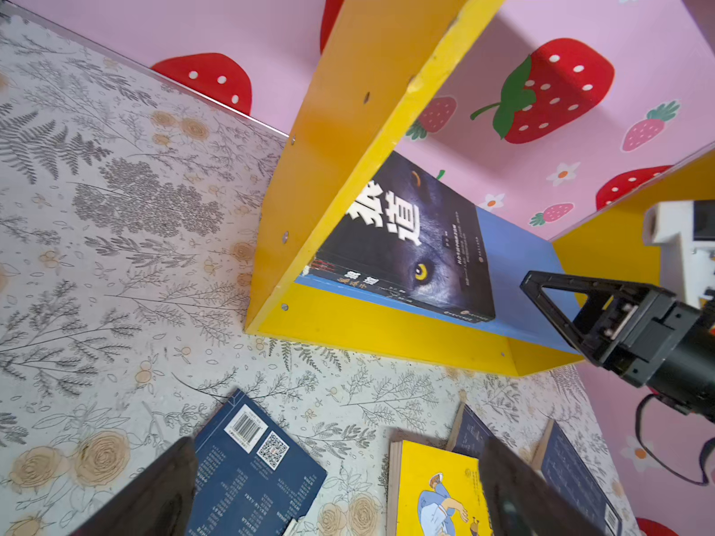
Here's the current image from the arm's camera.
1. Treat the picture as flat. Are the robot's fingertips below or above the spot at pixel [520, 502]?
above
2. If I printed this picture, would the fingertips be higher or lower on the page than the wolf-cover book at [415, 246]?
lower
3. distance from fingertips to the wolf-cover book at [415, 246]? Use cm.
about 22.9 centimeters
